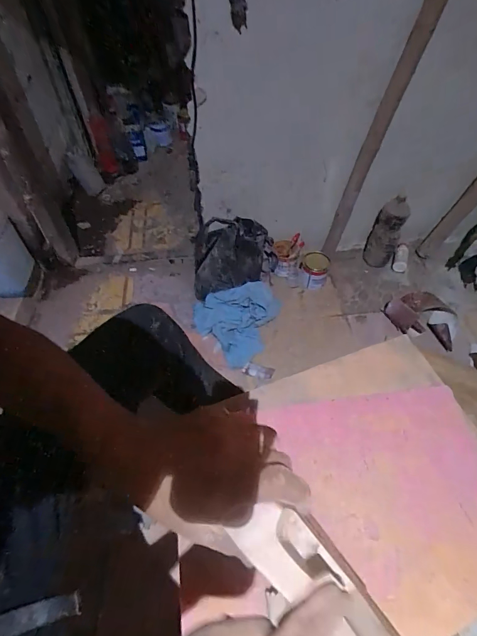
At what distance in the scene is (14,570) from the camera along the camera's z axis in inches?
15.96

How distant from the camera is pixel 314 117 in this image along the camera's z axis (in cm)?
106.7

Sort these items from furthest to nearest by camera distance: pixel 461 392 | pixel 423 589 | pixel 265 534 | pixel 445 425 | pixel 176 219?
pixel 176 219
pixel 461 392
pixel 445 425
pixel 423 589
pixel 265 534

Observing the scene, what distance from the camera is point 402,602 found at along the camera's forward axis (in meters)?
0.516

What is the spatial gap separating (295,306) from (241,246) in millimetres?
322

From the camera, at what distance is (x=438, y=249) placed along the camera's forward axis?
4.680ft

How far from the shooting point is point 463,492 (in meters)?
0.619

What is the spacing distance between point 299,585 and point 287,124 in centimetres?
114.2

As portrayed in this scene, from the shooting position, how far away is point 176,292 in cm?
140.7

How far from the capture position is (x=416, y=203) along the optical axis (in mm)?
1400

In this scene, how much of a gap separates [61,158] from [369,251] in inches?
55.45

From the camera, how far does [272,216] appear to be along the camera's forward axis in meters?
1.455

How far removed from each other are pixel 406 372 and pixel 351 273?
76.0cm

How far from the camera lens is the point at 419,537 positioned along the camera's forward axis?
1.890 ft

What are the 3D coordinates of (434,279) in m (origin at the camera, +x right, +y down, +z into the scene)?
(0.764, -0.150, 1.403)

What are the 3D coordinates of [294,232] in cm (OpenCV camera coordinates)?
(23.4, -35.6, 149.8)

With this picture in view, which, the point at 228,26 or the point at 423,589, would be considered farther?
the point at 228,26

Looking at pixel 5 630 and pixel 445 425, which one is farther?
pixel 445 425

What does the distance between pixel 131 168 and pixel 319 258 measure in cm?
112.4

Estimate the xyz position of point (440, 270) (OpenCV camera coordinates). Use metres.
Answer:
(0.793, -0.189, 1.415)

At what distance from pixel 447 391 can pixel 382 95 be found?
87.8 centimetres

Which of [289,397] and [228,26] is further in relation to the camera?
[228,26]

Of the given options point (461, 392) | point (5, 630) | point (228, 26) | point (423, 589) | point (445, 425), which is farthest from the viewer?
point (461, 392)
